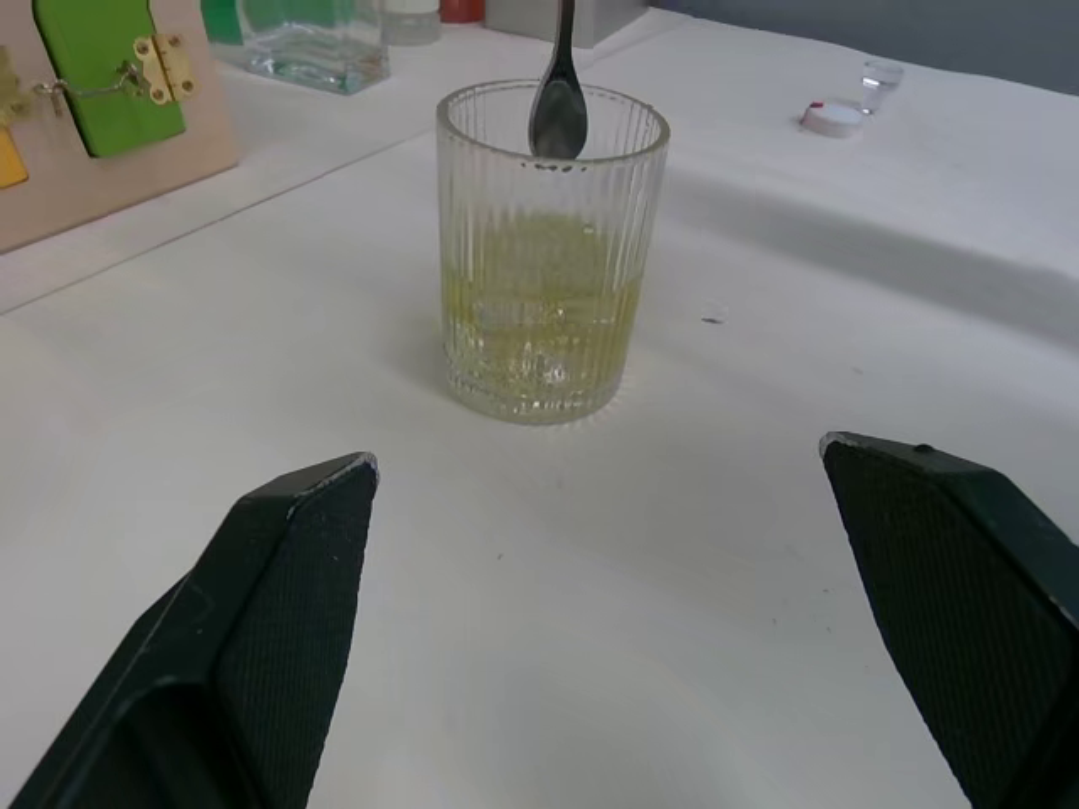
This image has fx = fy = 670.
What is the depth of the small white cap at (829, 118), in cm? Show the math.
Actual size ≈ 3.8 cm
Opposite edges: (807, 113), (861, 127)
Size in pixels = √((861 − 807)² + (127 − 113)²) = 56 px
Distance = focal length × actual size ÷ size in pixels = 670 × 3.8 ÷ 56 = 45.5 cm
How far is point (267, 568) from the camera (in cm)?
6.5
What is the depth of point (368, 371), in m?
0.251
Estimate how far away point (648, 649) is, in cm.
17.2
